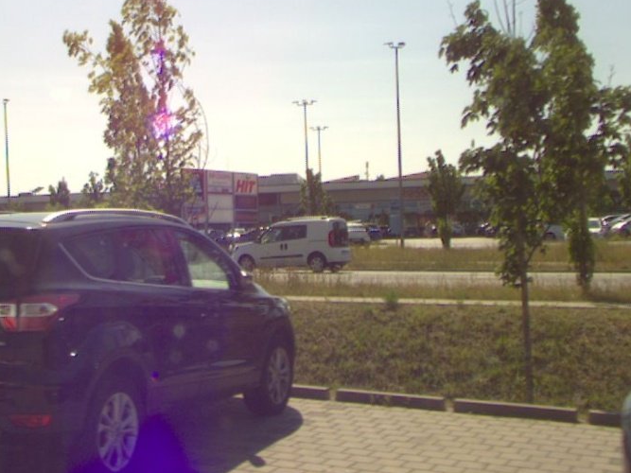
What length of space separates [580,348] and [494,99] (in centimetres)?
541

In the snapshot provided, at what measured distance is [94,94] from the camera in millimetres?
14532

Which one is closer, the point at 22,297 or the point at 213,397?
the point at 22,297

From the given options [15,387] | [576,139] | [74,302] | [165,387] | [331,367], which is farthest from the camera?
[331,367]

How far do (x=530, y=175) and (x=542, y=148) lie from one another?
30.8 inches

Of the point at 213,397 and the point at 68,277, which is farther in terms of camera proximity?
the point at 213,397

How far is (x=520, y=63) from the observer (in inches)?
445

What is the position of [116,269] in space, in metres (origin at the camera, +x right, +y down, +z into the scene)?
(-1.28, 0.21, 5.90)

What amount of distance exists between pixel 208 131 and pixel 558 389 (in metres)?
6.32

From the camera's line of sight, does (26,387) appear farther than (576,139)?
No

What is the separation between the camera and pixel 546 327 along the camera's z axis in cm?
1569

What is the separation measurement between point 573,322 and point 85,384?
38.8 ft

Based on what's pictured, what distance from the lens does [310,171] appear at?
75.3m

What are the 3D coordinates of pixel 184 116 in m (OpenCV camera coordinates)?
(-2.02, -1.78, 14.24)

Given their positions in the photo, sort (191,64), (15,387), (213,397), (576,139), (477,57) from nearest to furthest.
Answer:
(15,387)
(213,397)
(576,139)
(477,57)
(191,64)

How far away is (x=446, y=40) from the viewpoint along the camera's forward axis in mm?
13013

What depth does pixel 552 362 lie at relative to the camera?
14971 millimetres

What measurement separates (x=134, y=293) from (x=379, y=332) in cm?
1082

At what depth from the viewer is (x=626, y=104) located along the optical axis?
38.5 feet

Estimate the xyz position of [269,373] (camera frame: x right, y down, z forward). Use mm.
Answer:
(-411, 1116, 7937)

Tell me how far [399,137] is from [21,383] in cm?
4587

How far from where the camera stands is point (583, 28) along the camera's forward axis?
20610mm

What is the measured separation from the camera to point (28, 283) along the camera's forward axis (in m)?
5.18
